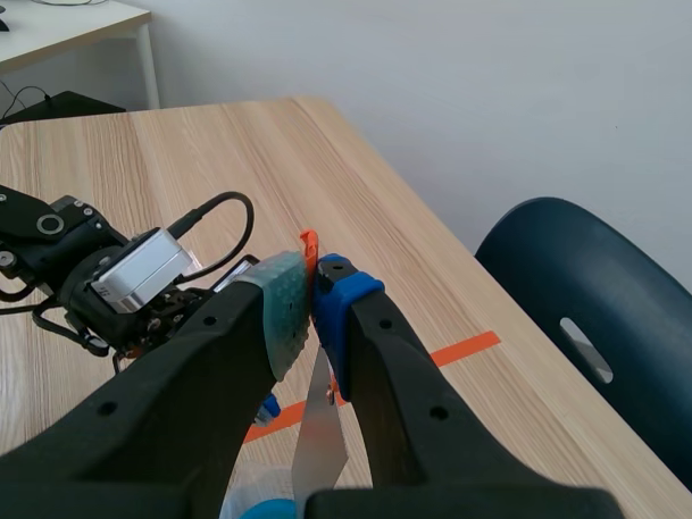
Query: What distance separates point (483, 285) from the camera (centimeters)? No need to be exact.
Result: The range from the camera to point (483, 285) is 59 cm.
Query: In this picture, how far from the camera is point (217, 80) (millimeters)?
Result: The z-distance from the camera to point (217, 80) is 1225 mm.
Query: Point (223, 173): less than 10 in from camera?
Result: no
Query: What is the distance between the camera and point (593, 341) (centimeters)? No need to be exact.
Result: The distance from the camera to point (593, 341) is 60 cm.
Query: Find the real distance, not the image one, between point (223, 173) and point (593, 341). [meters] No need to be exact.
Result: Taking depth into account, point (223, 173) and point (593, 341) are 0.60 m apart.
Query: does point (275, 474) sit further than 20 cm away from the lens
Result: yes
